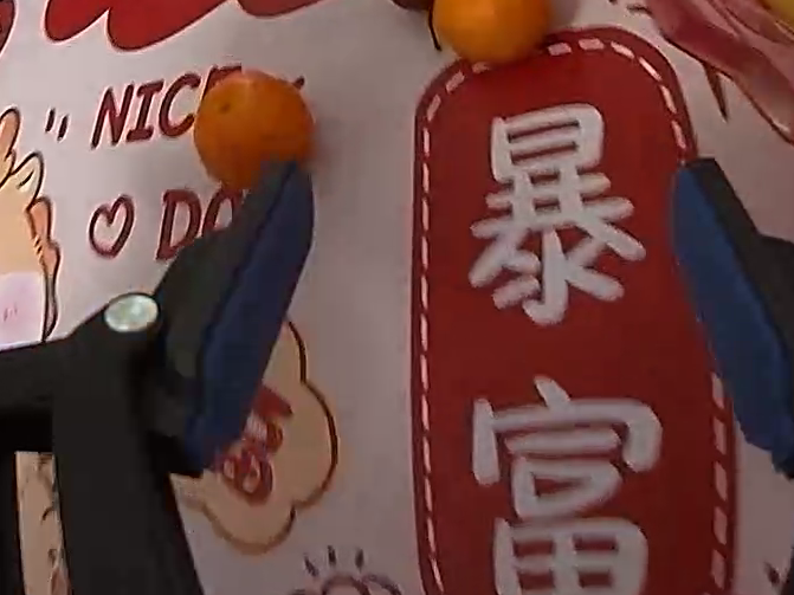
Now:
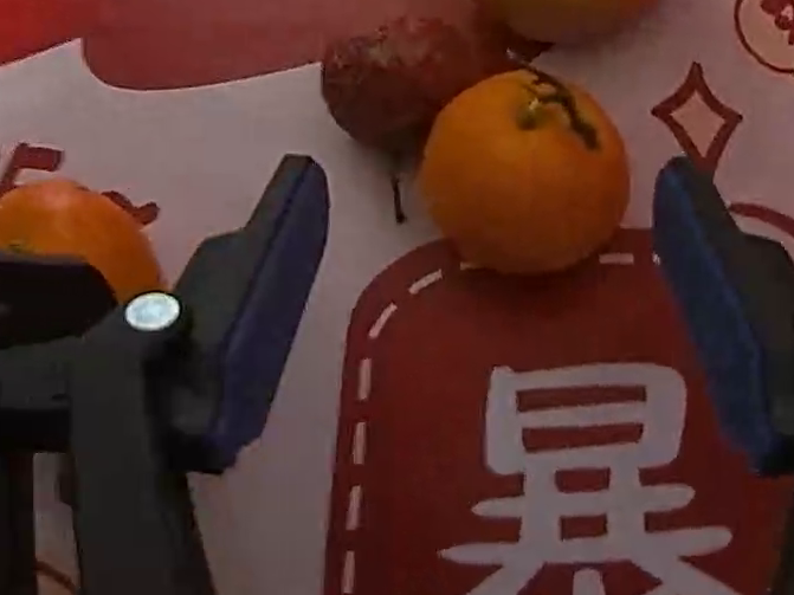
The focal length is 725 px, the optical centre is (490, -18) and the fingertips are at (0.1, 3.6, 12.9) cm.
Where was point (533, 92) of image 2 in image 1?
out of view
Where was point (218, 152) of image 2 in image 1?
[332, 37]
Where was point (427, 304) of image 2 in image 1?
[456, 93]
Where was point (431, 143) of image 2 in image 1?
[435, 1]
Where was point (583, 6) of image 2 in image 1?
out of view
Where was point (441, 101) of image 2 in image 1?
out of view
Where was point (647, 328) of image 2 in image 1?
[577, 85]
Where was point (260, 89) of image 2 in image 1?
out of view
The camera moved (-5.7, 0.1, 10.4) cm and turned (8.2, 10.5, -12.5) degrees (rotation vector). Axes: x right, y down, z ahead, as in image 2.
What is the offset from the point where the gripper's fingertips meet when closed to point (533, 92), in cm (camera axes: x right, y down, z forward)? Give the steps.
Match in image 1: out of view, so can't triangulate
Depth ≈ 12.9 cm
Right of the camera = (x - centre x) · depth / focal length = (533 - 490) · 12.9 / 725 = 0.8 cm
Down from the camera = (y - centre y) · depth / focal length = (92 - (-18)) · 12.9 / 725 = 2.0 cm
Offset = (right, down, depth) - fingertips = (0.8, 2.0, 12.9) - (0.1, 3.6, 12.9) = (0.7, -1.6, 0.0) cm
Between the fingers? maybe
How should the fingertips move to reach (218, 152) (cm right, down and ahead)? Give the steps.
Match in image 1: (332, 37)
Lens distortion: too large to triangulate
Depth ≈ 16.4 cm
Right of the camera ≈ -6.6 cm
Down from the camera ≈ 4.1 cm
Offset = (right, down, depth) - fingertips = (-6.6, 4.1, 16.4) - (0.1, 3.6, 12.9) = (-6.7, 0.5, 3.5) cm
Between the fingers? no
